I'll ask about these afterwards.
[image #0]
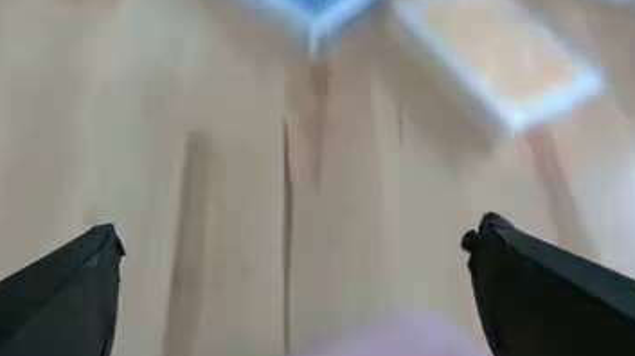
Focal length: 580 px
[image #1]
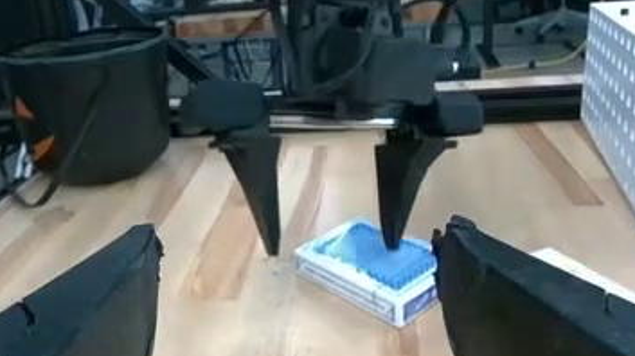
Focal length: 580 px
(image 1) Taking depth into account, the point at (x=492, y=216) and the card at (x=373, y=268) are 136 mm apart.
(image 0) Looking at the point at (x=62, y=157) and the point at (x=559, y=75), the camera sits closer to the point at (x=62, y=157).
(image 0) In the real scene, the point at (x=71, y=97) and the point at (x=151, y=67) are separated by 41 mm, point to point.
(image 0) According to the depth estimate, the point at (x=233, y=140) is 263 mm from the camera.
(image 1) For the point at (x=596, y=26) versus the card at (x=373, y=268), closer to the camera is the card at (x=373, y=268).
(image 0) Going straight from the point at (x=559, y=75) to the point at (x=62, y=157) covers 236 mm.
